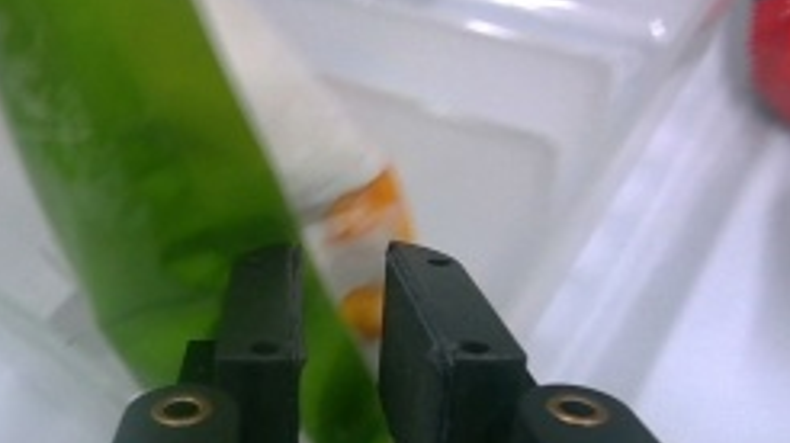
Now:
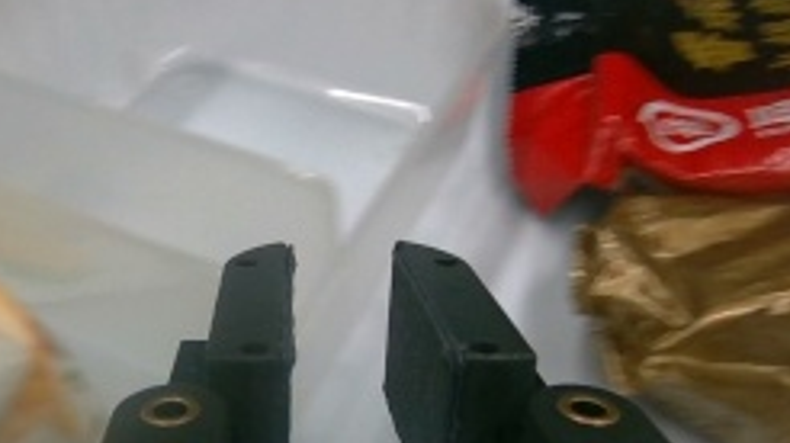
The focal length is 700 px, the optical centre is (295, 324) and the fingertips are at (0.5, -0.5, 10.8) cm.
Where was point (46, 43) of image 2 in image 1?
out of view
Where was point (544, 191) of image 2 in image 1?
out of view
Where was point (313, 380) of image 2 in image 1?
[548, 289]
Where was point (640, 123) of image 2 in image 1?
out of view
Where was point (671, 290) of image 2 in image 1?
out of view
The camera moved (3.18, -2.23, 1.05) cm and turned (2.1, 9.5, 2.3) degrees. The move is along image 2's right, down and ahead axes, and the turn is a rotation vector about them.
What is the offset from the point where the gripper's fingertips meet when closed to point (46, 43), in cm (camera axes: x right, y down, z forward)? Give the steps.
Match in image 1: out of view, so can't triangulate
Depth by eye: about 22.9 cm
Right of the camera = (x - centre x) * depth / focal length = (46 - 295) * 22.9 / 700 = -8.1 cm
Down from the camera = (y - centre y) * depth / focal length = (43 - 324) * 22.9 / 700 = -9.2 cm
Offset = (right, down, depth) - fingertips = (-8.1, -9.2, 22.9) - (0.5, -0.5, 10.8) = (-8.6, -8.7, 12.1) cm
Would closing now pinch that exact spot? no
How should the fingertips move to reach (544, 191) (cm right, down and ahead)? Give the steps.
Match in image 1: out of view, so can't triangulate
Depth by eye: about 21.3 cm
Right of the camera = (x - centre x) * depth / focal length = (544 - 295) * 21.3 / 700 = 7.6 cm
Down from the camera = (y - centre y) * depth / focal length = (191 - 324) * 21.3 / 700 = -4.0 cm
Offset = (right, down, depth) - fingertips = (7.6, -4.0, 21.3) - (0.5, -0.5, 10.8) = (7.1, -3.5, 10.5) cm
Would closing now pinch that exact spot? no
